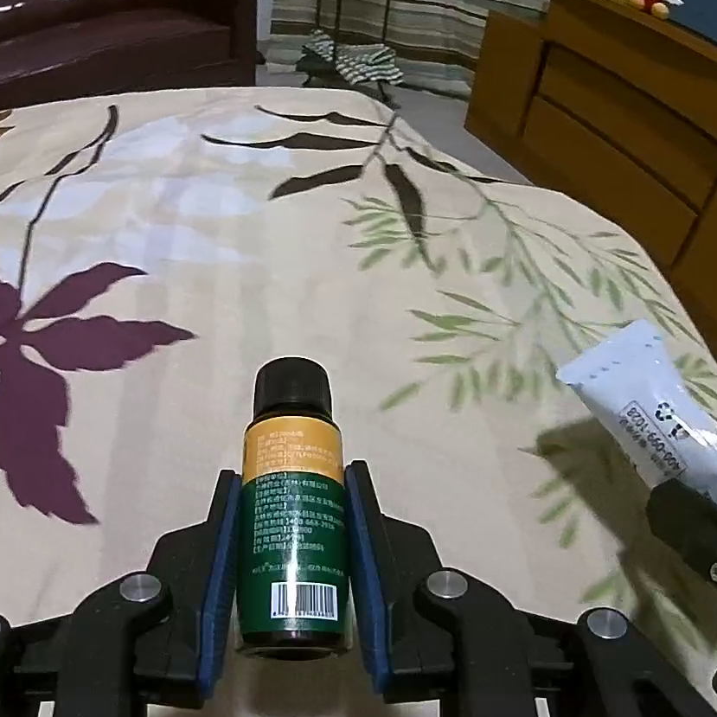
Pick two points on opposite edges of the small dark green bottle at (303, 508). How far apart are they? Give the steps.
Real size ≈ 2.1 cm
Endpoints: (240, 508), (344, 508)
Apparent size = 344 - 240 = 104 px
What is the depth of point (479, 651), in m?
0.062
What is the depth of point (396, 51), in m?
1.875
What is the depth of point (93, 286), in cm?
21.2
